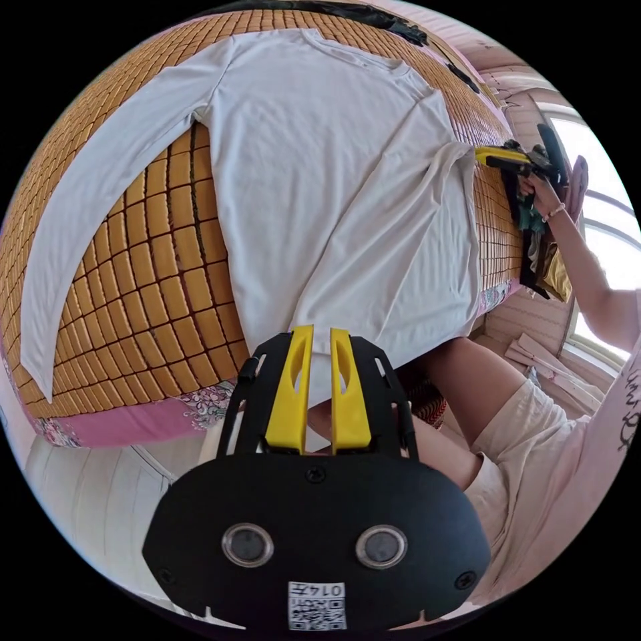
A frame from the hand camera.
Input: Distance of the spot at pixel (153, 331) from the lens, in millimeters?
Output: approximately 160 mm
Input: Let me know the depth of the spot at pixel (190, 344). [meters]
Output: approximately 0.184 m
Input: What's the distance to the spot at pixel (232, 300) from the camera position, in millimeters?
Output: approximately 193 mm
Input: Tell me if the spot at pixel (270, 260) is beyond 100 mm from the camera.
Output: yes
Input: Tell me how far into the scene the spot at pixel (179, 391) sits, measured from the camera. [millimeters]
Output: approximately 190 mm
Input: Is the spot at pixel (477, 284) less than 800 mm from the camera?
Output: yes
